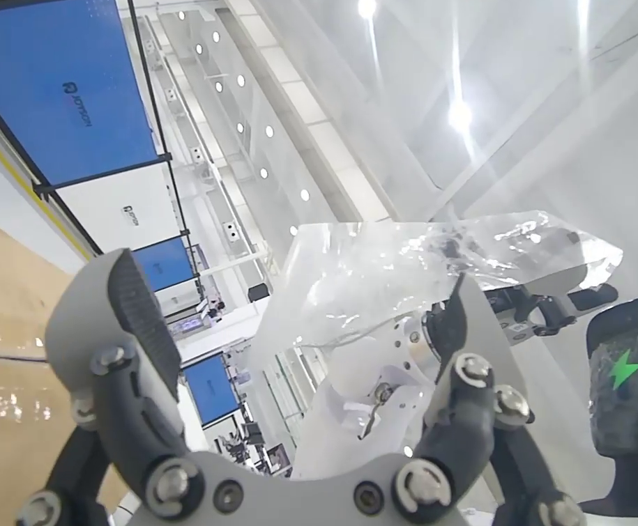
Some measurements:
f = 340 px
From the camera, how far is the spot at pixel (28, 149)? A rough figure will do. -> approx. 226 cm
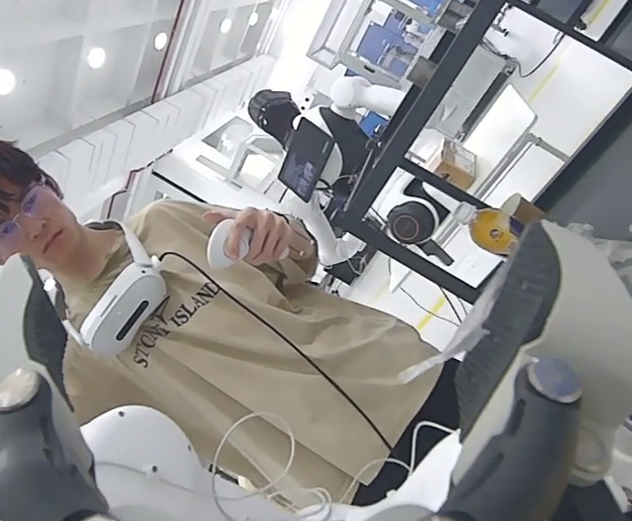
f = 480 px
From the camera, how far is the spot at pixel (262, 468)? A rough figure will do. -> approx. 66 cm
